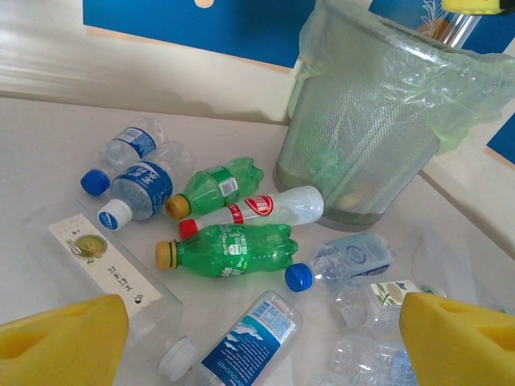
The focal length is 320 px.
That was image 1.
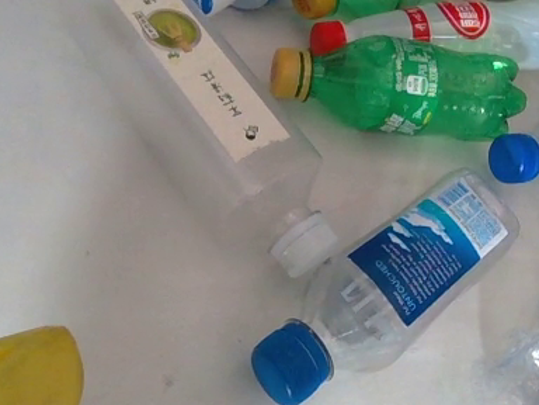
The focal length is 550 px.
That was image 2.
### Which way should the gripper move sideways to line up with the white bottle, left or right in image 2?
Right.

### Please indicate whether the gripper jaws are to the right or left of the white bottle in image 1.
Right.

